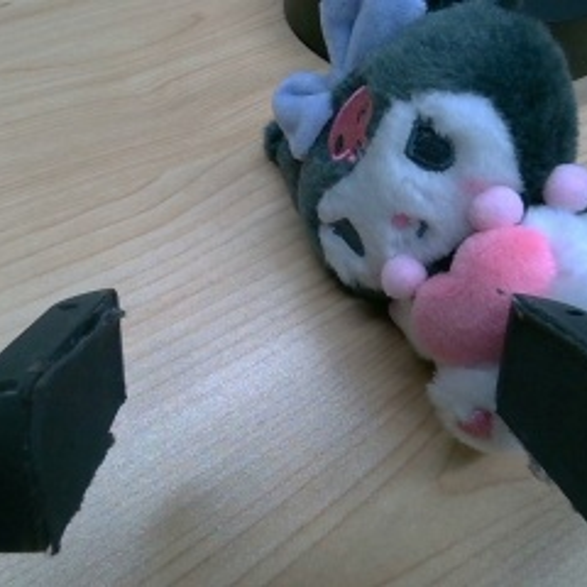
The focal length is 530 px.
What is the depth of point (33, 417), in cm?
6.6
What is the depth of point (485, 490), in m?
0.121
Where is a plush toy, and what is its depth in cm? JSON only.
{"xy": [421, 138], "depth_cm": 12.0}
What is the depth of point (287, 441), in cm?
12.8
